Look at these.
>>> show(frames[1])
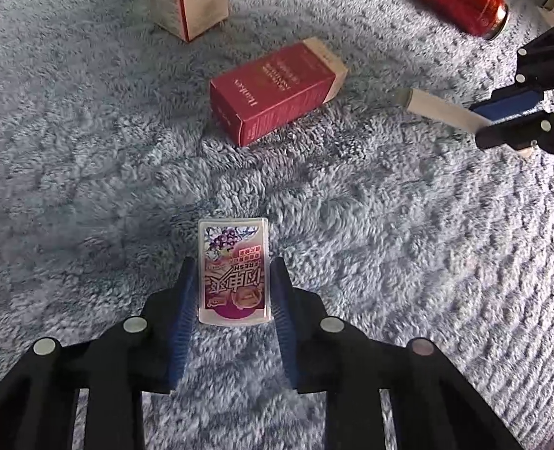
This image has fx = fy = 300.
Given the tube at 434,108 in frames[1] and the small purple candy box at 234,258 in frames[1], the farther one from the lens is the tube.
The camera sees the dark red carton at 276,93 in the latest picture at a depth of 13.2 cm.
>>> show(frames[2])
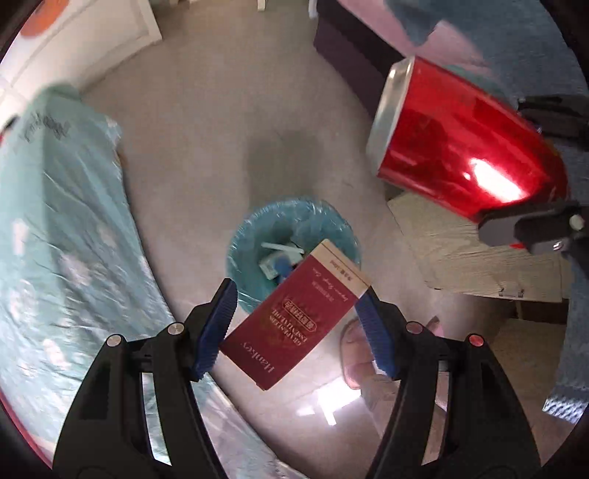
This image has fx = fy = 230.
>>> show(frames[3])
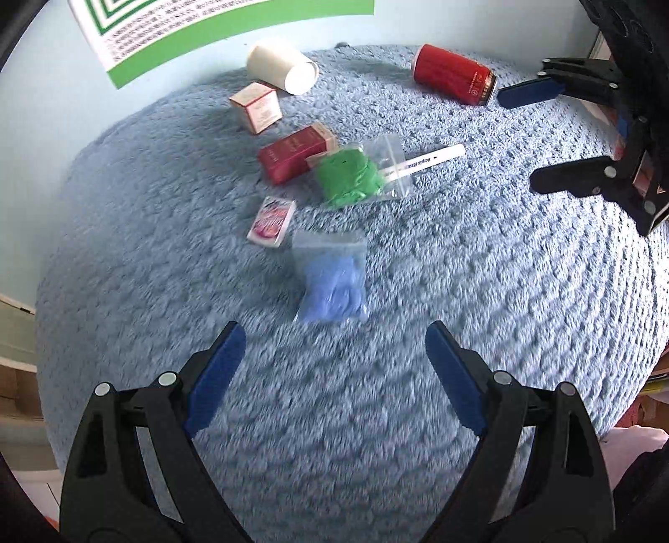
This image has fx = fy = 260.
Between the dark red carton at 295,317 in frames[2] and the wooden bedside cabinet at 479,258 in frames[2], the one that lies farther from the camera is the wooden bedside cabinet.
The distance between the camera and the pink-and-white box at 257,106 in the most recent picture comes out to 22.6 cm.
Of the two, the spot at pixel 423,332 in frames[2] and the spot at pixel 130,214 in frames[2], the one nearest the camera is the spot at pixel 423,332 in frames[2].
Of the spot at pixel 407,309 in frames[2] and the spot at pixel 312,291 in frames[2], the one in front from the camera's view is the spot at pixel 312,291 in frames[2].
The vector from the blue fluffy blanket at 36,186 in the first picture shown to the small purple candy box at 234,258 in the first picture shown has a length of 11.9 cm.
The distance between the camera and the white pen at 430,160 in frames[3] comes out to 22.3 cm.
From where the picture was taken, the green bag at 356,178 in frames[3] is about 20.0 cm away.
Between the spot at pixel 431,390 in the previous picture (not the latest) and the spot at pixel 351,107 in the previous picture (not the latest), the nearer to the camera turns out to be the spot at pixel 431,390 in the previous picture (not the latest).
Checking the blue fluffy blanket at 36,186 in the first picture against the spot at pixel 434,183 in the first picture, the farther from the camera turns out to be the spot at pixel 434,183 in the first picture.
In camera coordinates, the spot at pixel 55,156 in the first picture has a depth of 13.1 cm.
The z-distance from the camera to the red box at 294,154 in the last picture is 20.5 cm.
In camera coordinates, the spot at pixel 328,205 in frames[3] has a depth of 21.1 cm.
